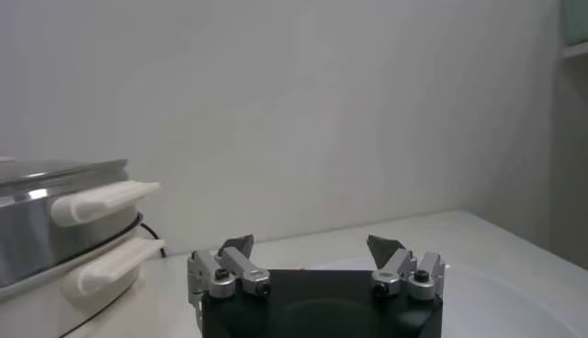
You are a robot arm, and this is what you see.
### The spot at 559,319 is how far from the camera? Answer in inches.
10.9 inches

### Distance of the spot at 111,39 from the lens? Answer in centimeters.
59.3 centimeters

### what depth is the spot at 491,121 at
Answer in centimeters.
60.0 centimeters

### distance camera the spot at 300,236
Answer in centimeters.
62.6 centimeters

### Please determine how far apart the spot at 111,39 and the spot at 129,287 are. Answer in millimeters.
511 millimeters

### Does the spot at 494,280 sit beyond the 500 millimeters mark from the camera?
no

